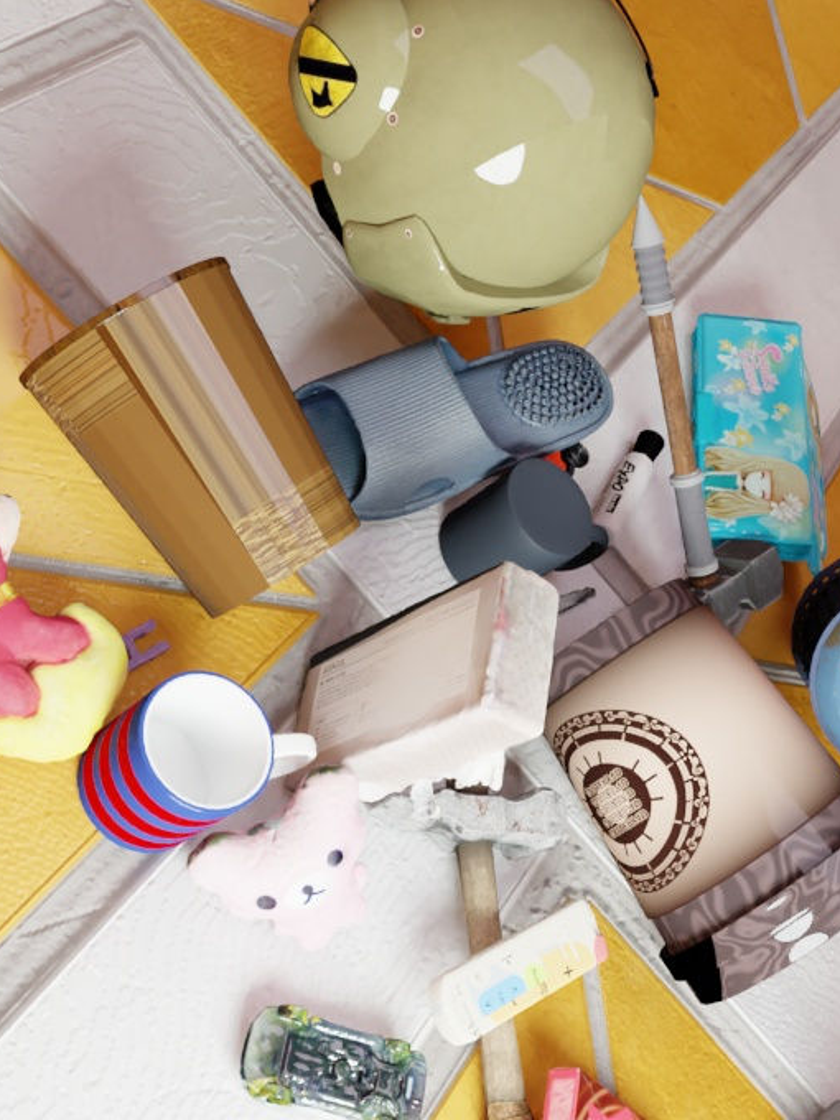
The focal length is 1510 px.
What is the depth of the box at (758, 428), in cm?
124.8
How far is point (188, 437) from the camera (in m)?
0.79
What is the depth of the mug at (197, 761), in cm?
79.2
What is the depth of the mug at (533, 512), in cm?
101.7
